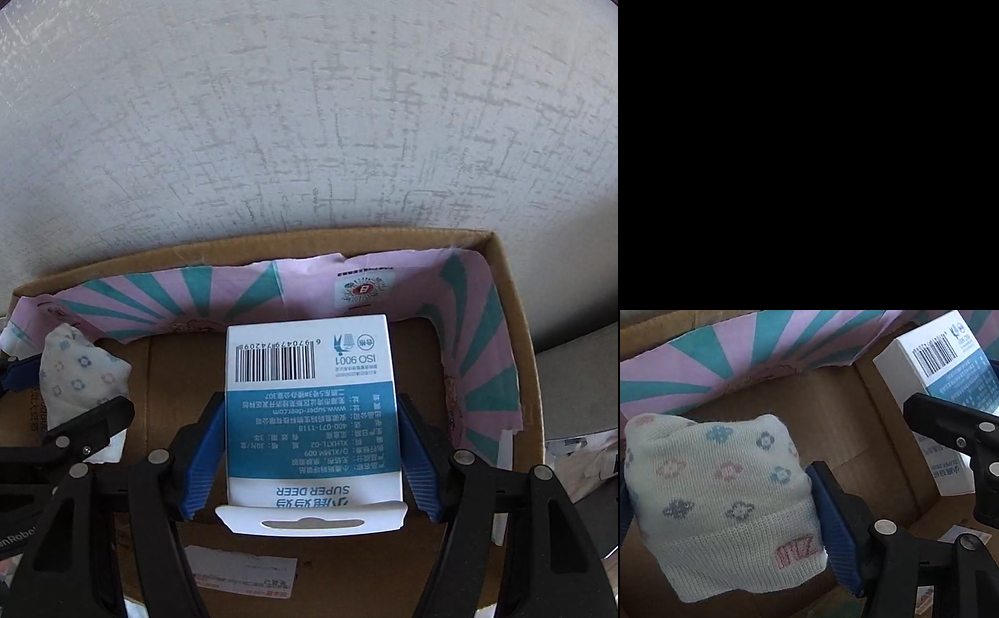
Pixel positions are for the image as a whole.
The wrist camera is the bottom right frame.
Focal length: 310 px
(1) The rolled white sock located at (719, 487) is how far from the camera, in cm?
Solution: Maybe 9.4cm.
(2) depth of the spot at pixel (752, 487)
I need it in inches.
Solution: About 3.8in from the camera.
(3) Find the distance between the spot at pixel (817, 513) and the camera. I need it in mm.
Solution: Around 107mm.
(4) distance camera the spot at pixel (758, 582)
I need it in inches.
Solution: 3.9in or so.
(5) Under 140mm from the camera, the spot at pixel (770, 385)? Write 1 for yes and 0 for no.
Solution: 0
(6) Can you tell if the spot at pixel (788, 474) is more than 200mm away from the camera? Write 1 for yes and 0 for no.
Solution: 0
